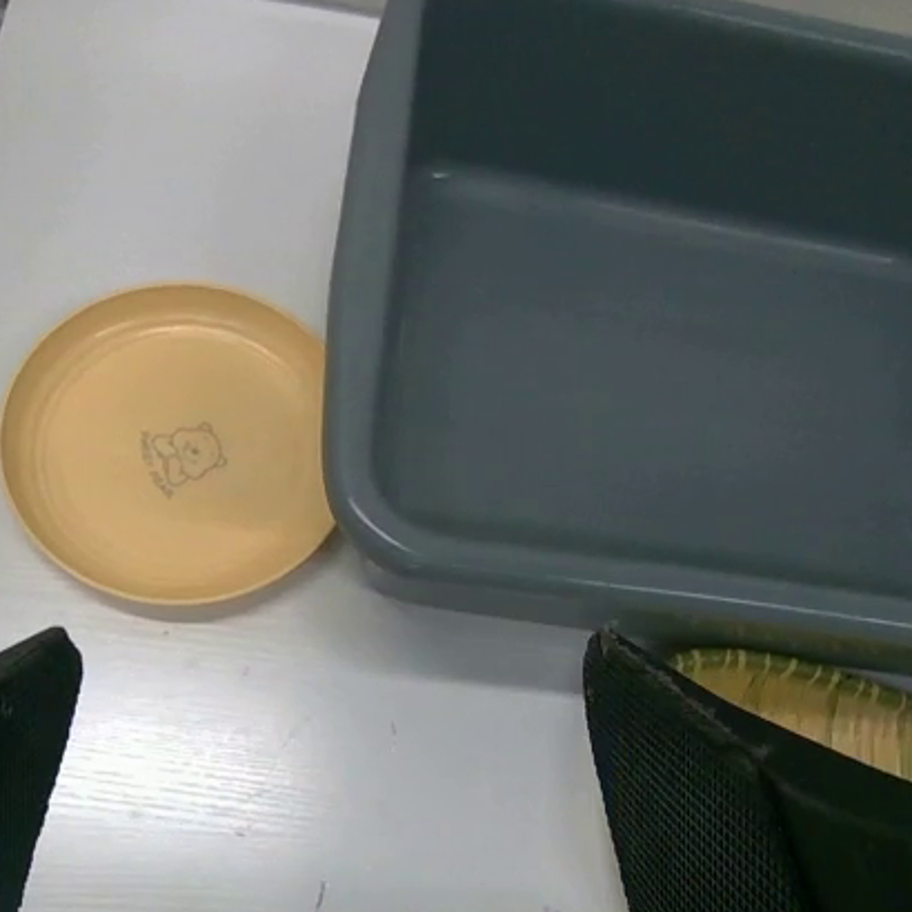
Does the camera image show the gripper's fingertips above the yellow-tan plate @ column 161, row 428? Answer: No
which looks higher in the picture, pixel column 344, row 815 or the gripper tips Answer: The gripper tips
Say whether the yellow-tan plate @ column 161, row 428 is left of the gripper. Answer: Yes
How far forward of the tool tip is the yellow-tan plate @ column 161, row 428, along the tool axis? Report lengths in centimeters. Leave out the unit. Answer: 28.9
